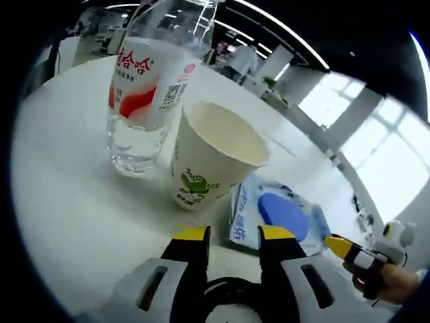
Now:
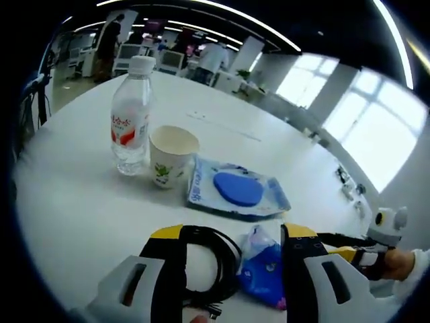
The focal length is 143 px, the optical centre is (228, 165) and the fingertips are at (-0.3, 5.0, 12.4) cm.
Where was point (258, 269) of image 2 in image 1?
out of view
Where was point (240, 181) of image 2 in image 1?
[285, 206]
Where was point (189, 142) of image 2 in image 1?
[248, 142]
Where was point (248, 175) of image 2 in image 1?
[293, 199]
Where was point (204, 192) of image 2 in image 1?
[248, 223]
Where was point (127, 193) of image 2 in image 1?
[128, 207]
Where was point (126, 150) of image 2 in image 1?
[131, 130]
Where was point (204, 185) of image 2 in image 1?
[248, 211]
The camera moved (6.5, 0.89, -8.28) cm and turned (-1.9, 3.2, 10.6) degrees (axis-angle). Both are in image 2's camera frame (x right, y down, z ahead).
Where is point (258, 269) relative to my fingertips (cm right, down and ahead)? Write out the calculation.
Match in image 1: out of view, so can't triangulate
Depth ~ 14.6 cm
Right of the camera ~ 3.8 cm
Down from the camera ~ 13.4 cm
From the fingertips = (right, down, depth) - fingertips = (3.8, 13.4, 14.6) - (-0.3, 5.0, 12.4) = (4.1, 8.4, 2.2) cm
Between the fingers? no
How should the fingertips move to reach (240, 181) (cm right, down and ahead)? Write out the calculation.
Match in image 1: (285, 206)
Lens distortion: too large to triangulate
Depth ~ 29.2 cm
Right of the camera ~ 2.3 cm
Down from the camera ~ 3.2 cm
From the fingertips = (right, down, depth) - fingertips = (2.3, 3.2, 29.2) - (-0.3, 5.0, 12.4) = (2.6, -1.8, 16.8) cm
Between the fingers? no
